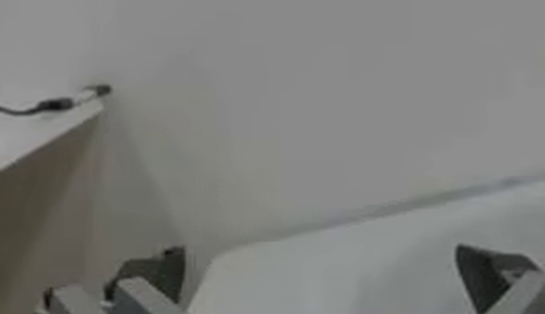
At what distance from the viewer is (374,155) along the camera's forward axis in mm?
752

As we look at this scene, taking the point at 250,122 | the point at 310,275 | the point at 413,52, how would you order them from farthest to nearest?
the point at 250,122, the point at 413,52, the point at 310,275

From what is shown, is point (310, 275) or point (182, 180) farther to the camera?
point (182, 180)

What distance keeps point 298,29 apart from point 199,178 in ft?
0.681

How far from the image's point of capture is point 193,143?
2.556ft

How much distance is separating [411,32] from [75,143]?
0.405 meters

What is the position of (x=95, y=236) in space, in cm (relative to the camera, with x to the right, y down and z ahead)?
(-21.3, 9.4, 83.3)

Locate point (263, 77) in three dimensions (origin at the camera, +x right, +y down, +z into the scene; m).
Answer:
(-0.010, -0.088, 0.743)

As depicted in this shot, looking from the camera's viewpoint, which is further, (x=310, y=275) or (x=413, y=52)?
(x=413, y=52)

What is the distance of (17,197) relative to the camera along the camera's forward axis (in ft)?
2.727

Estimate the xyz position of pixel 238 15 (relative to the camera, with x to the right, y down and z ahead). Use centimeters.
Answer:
(-3.7, -15.3, 72.6)

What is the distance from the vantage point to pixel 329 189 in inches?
30.40

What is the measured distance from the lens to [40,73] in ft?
2.563

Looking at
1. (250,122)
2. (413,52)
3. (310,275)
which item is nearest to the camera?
(310,275)

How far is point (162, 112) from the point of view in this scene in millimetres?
773

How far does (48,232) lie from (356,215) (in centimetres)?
37.4

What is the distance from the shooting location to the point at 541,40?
686 millimetres

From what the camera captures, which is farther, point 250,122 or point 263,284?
point 250,122

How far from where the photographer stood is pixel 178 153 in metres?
0.785

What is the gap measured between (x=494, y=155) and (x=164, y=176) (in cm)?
37.3

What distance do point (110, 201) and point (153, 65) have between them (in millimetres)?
176

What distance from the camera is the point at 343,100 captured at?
73.8cm

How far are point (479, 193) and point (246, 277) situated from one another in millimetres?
267
